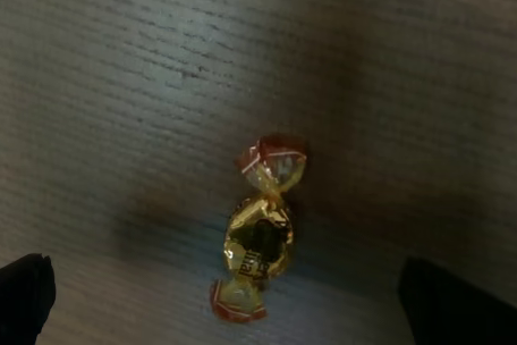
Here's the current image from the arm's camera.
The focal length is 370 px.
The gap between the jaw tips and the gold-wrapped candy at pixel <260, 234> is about 1.1 cm.
